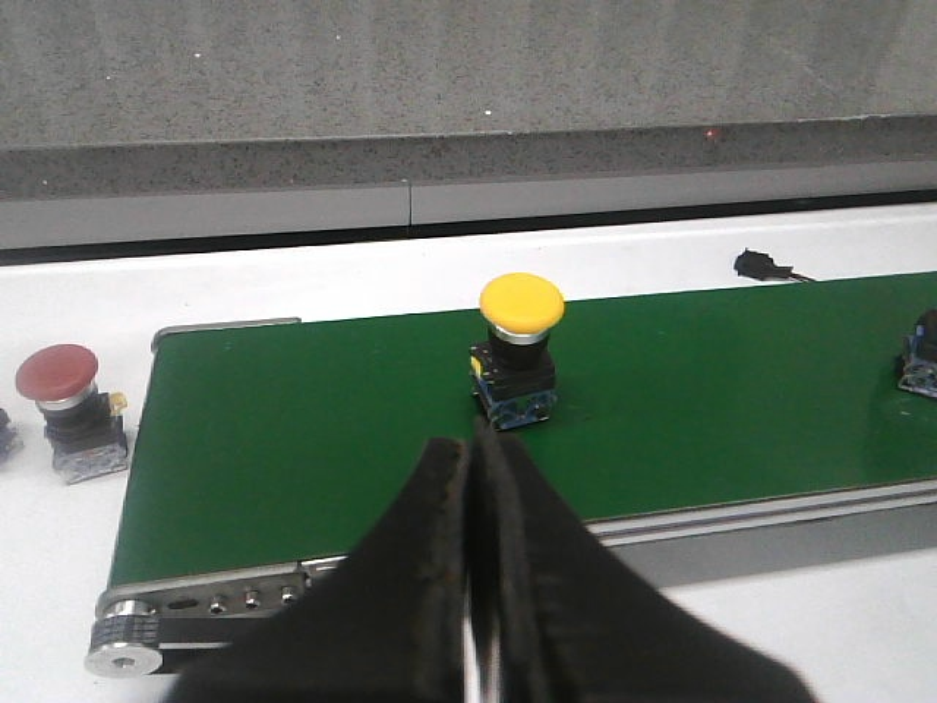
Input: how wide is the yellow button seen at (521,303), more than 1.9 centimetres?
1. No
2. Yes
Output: 2
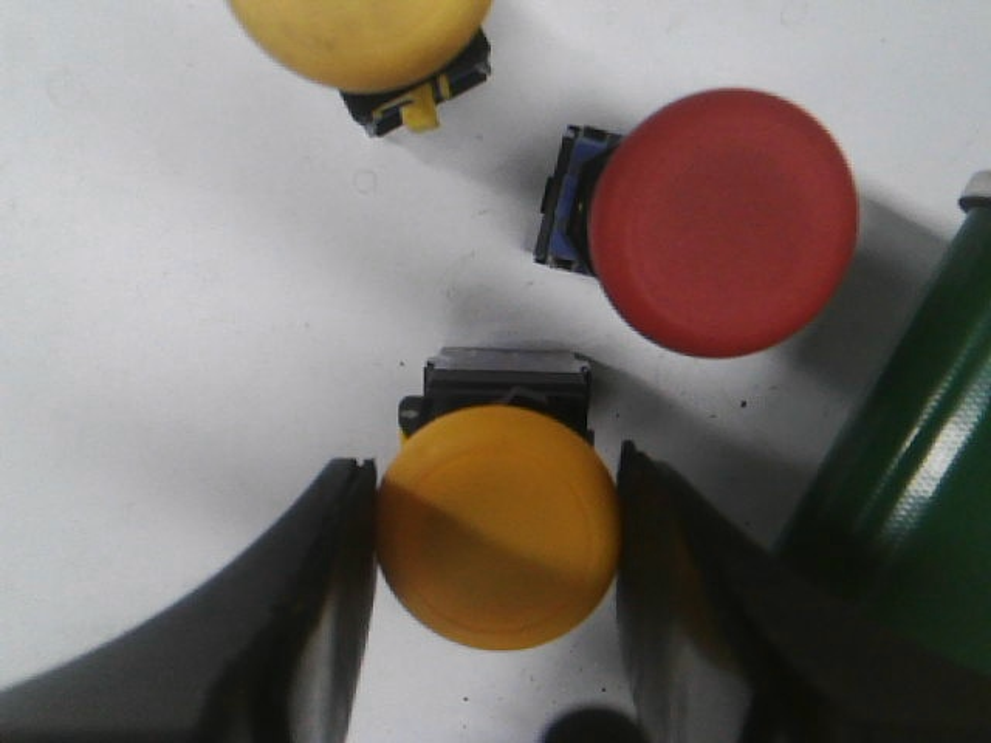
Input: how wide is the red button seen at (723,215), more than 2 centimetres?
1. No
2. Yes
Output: 2
